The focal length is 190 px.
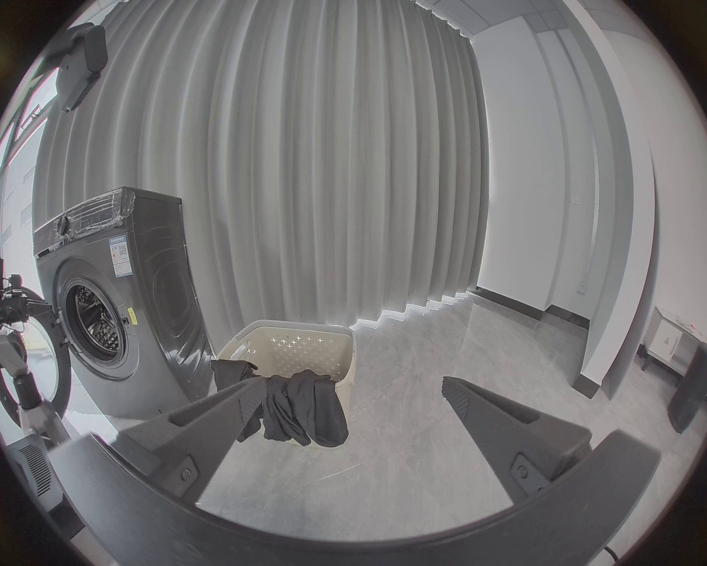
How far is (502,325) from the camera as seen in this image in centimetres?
122.0

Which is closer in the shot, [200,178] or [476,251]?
[200,178]

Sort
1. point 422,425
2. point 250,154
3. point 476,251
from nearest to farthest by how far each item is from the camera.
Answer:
point 422,425
point 250,154
point 476,251

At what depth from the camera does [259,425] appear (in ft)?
1.465

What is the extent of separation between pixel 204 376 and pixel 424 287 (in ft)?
4.837

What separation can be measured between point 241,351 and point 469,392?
0.645 meters

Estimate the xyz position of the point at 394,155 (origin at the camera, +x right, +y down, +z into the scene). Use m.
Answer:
(0.244, -0.776, 1.022)

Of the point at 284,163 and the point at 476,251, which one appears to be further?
the point at 476,251

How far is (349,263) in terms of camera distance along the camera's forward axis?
1083 millimetres

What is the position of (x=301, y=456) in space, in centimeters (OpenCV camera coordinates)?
(-16.9, 56.0, 47.3)

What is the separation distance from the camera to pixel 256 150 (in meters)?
0.743

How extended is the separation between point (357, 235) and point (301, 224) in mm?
312

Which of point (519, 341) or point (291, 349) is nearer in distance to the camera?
point (291, 349)

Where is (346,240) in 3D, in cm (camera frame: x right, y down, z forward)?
(-4.4, -23.4, 104.5)

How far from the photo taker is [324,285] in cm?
106.0

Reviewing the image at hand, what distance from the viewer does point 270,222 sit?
850 millimetres

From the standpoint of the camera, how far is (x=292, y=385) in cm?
39.0

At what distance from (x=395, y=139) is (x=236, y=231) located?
1.038 m

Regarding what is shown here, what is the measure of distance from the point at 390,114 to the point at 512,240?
56.70 inches

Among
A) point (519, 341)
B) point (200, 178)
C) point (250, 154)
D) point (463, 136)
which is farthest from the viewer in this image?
point (463, 136)

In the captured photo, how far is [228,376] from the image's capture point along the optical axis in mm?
380

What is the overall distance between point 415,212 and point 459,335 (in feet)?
2.866

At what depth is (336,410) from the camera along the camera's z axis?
0.367 meters
